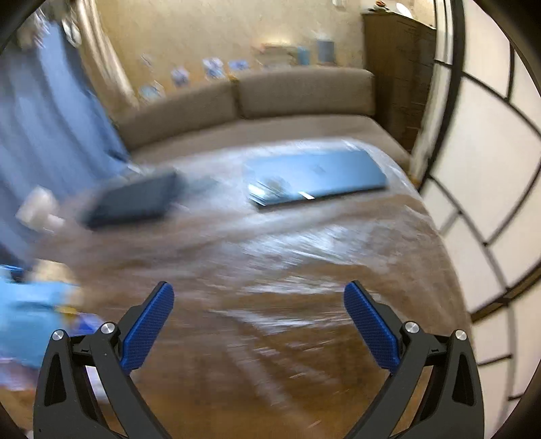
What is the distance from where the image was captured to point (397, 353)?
0.181 feet

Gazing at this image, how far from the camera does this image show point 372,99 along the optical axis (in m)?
1.061

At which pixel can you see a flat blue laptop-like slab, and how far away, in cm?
[318, 179], 18.3 cm

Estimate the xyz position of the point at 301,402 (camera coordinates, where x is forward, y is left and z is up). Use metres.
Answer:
(0.085, -0.022, -0.096)

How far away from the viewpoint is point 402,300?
0.373 ft

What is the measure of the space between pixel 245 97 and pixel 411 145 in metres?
1.247

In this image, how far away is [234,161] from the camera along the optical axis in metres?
0.230

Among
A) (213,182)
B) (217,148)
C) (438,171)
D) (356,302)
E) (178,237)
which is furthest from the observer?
(217,148)

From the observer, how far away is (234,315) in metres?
0.124

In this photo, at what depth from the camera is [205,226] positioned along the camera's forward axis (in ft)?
0.572

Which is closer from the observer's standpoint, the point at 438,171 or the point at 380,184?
the point at 380,184

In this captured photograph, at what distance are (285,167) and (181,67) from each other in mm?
1558

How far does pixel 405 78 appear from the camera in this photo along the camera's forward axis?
0.824 m

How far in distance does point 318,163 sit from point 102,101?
1638 mm

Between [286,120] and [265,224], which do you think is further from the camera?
[286,120]

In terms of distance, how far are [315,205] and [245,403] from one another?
15.4 cm

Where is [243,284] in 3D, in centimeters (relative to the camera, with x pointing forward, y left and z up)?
(13.7, 1.2, -3.7)

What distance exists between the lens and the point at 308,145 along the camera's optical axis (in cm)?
22.9
